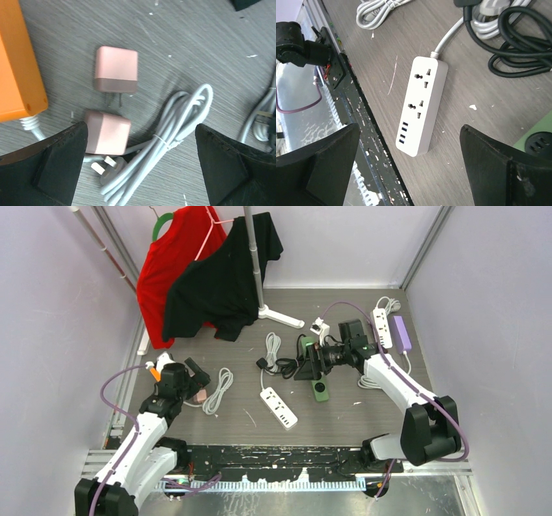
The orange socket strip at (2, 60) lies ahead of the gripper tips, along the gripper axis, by 0.015 metres.
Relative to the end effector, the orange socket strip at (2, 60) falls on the left.
